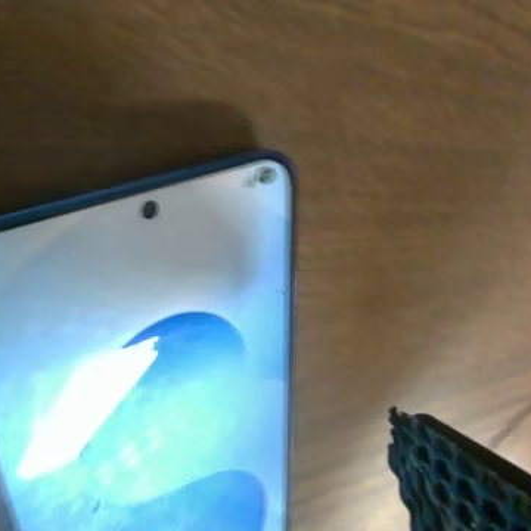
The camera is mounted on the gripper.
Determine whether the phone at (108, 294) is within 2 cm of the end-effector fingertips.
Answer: nope
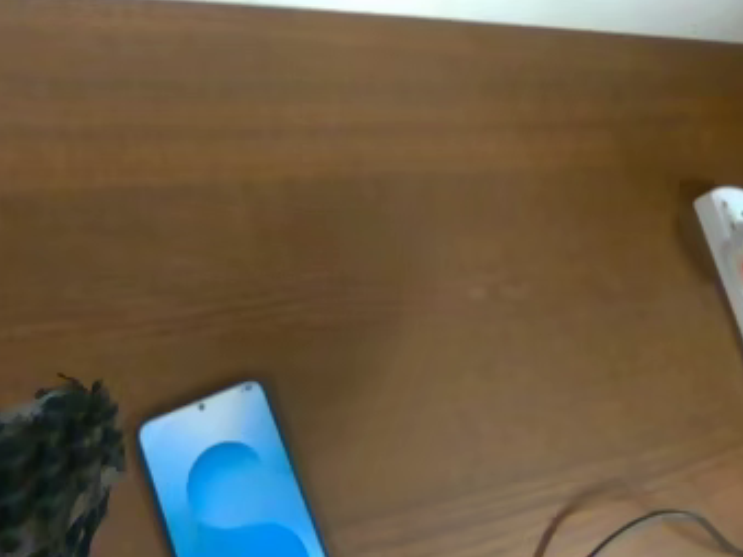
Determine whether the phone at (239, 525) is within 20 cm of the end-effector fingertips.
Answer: nope
